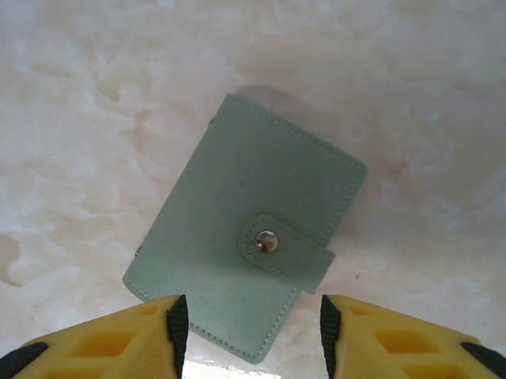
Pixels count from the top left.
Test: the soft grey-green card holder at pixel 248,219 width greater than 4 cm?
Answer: Yes.
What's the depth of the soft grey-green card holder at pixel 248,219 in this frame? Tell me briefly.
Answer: Measured from the camera, the soft grey-green card holder at pixel 248,219 is 0.142 m away.
